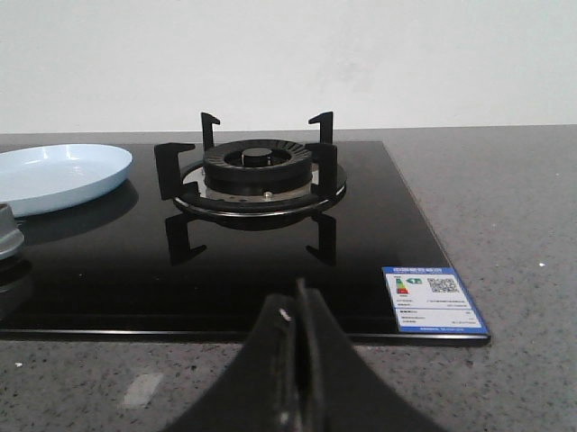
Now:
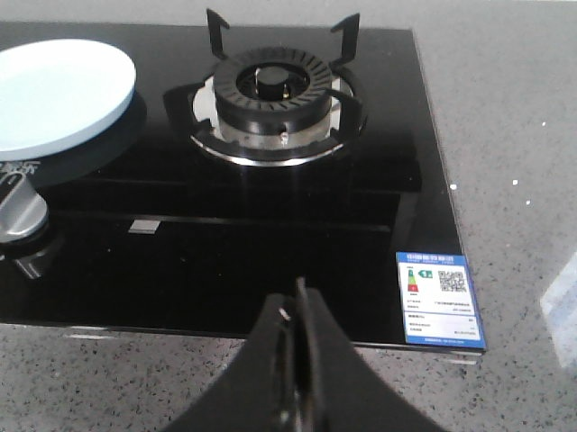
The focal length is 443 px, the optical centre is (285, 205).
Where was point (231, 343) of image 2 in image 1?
[203, 346]
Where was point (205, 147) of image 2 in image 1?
[190, 206]
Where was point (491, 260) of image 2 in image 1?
[482, 276]
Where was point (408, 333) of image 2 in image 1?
[401, 324]
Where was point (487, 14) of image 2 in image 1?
[446, 134]
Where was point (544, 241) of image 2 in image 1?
[534, 261]
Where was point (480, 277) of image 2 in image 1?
[473, 288]
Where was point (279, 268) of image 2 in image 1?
[259, 283]
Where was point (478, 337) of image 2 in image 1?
[479, 325]
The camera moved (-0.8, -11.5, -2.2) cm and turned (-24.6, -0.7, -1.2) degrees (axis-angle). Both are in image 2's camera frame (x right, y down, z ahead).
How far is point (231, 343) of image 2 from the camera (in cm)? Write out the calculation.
Same point in image 1: (203, 346)
Lens distortion: small
Corrected for the turn = (203, 346) rotated by (24.6, 0.7, 1.2) degrees = (211, 149)
Disparity in y = 149 - 343 = -194 px
Pixels from centre = 149 - 205 = -56 px
Depth = (focal length · move down - pixels from centre · move ahead) / disparity = (443 · (-11.5) - (-56) · (-2.2)) / (-194) = (-5094.5 - 123.2) / (-194) = -5217.7 / (-194) = 26.9 cm
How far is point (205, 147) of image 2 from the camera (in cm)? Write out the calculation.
Same point in image 1: (190, 206)
Lens distortion: small
Corrected for the turn = (190, 206) rotated by (24.6, 0.7, 1.2) degrees = (189, 1)
Disparity in y = 1 - 147 = -146 px
Pixels from centre = 1 - 205 = -204 px
Depth = (focal length · move down - pixels from centre · move ahead) / disparity = (443 · (-11.5) - (-204) · (-2.2)) / (-146) = (-5094.5 - 448.8) / (-146) = -5543.3 / (-146) = 38.0 cm
